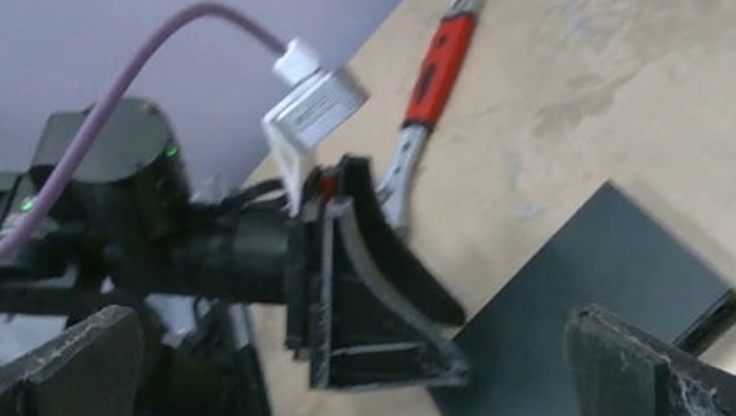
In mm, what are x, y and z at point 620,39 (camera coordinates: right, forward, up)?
(164, 480, 109)

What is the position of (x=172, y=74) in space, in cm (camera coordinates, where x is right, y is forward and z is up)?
(-19.6, 73.7, 13.3)

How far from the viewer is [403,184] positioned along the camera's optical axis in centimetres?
56.3

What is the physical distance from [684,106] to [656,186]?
0.168 ft

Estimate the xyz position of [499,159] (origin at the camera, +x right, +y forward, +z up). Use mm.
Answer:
(91, 512, 33)

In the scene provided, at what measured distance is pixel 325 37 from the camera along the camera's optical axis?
75.9 cm

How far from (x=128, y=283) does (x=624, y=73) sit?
0.33m

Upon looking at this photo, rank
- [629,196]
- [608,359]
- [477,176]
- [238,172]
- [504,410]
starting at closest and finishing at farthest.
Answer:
[608,359]
[504,410]
[629,196]
[477,176]
[238,172]

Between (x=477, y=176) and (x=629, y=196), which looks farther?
(x=477, y=176)

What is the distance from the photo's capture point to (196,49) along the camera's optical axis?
2.397 ft

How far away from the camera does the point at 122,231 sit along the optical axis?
366 millimetres

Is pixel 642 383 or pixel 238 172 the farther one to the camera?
pixel 238 172

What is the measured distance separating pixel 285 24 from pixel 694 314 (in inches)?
20.68

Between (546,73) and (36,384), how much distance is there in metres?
0.47

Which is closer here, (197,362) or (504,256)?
(504,256)

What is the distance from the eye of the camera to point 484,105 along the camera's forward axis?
0.55 metres

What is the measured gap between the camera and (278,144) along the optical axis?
371 mm

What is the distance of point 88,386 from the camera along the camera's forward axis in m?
0.12

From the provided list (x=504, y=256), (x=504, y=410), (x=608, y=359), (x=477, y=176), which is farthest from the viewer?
(x=477, y=176)

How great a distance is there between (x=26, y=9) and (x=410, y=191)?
0.39m

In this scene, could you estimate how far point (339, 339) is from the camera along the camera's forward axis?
37.8 centimetres

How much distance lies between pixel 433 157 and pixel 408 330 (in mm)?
214

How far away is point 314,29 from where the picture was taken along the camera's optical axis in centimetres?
75.2
